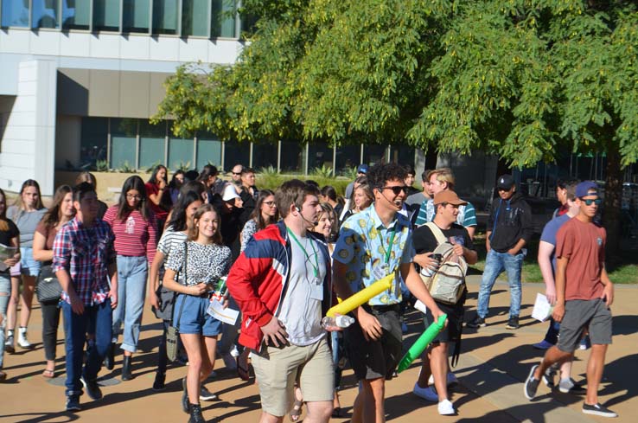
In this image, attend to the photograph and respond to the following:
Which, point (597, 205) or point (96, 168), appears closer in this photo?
point (597, 205)

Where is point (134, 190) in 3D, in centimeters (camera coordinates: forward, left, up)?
(813, 182, 20)

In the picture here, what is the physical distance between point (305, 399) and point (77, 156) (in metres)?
31.6

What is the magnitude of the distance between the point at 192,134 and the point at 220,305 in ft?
79.4

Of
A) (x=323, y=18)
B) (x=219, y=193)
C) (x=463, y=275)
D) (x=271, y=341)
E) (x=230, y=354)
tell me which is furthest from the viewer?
(x=323, y=18)

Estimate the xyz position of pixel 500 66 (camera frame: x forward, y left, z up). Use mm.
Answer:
(14633, -3210, 2574)

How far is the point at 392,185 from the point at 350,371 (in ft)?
11.4

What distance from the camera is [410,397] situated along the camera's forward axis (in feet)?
24.5

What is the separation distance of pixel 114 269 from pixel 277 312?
9.42 feet

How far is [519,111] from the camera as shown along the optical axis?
48.0ft

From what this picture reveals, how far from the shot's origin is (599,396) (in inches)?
303

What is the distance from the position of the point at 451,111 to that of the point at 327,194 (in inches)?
208

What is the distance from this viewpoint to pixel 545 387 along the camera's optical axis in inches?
312

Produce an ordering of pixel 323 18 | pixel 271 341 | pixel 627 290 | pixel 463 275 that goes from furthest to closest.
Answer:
pixel 323 18 > pixel 627 290 > pixel 463 275 > pixel 271 341

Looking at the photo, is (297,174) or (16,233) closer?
(16,233)

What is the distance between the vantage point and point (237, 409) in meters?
7.00

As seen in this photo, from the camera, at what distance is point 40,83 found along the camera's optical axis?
3272 cm

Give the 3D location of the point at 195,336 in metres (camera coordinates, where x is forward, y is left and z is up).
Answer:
(6.53, 0.97, -0.99)

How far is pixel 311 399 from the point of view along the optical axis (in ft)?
16.1

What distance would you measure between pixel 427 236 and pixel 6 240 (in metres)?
4.02

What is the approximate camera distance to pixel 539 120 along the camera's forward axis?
14.6 m

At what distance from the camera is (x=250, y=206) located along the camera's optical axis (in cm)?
1030
